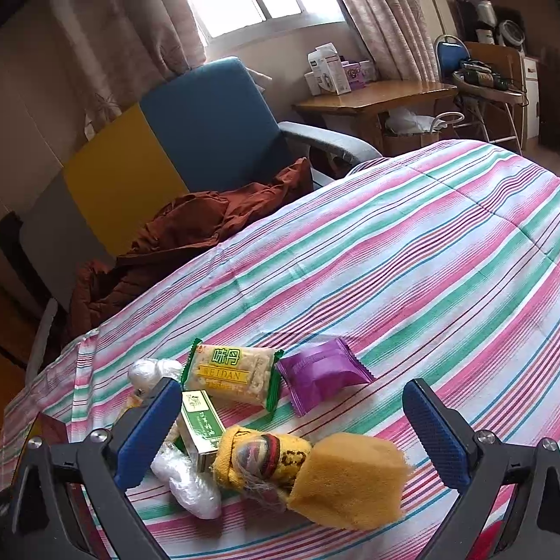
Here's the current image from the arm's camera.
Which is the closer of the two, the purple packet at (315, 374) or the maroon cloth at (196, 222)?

The purple packet.

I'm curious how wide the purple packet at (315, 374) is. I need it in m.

~0.060 meters.

